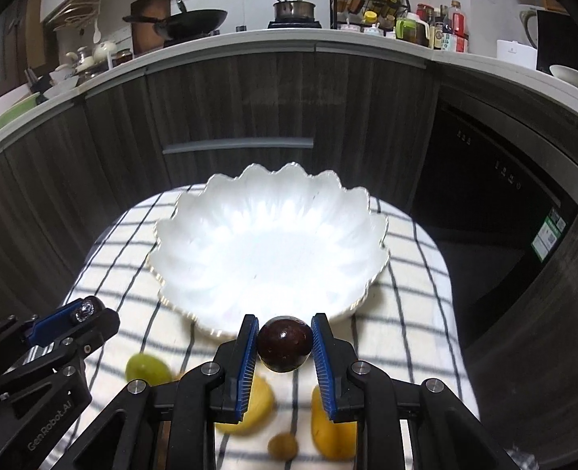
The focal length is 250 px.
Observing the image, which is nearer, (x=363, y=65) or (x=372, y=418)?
(x=372, y=418)

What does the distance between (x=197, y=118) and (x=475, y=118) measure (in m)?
0.86

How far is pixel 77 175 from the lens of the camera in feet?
2.50

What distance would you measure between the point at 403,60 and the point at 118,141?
43.70 inches

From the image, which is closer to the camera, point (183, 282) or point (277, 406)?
point (277, 406)

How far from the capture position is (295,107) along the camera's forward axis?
29.17 inches

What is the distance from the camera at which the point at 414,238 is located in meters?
0.36

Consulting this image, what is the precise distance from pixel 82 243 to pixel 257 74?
99.0 cm

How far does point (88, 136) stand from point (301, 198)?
106.8 cm

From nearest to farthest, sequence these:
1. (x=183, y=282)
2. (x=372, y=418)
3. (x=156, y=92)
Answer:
(x=372, y=418) < (x=183, y=282) < (x=156, y=92)

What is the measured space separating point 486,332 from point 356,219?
42.1cm

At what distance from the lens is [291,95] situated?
2.344 feet

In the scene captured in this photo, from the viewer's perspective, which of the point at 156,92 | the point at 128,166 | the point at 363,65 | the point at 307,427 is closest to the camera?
the point at 307,427

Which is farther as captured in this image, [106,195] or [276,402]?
[106,195]

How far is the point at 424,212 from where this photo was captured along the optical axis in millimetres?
793

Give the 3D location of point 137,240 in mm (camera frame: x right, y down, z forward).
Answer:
(-259, 4, 371)

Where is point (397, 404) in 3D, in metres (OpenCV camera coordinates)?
(0.034, 0.050, 0.057)

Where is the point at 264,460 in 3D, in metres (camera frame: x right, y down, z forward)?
(-0.021, 0.195, 0.150)

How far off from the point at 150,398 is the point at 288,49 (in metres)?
0.83

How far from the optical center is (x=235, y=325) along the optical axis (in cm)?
24.4

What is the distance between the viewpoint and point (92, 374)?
19.2 centimetres

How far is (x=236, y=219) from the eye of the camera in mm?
378

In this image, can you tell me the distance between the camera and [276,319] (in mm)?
110
